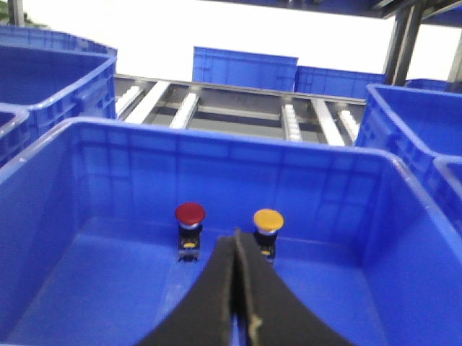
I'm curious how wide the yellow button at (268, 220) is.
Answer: 36 millimeters
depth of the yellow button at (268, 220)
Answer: 431 millimeters
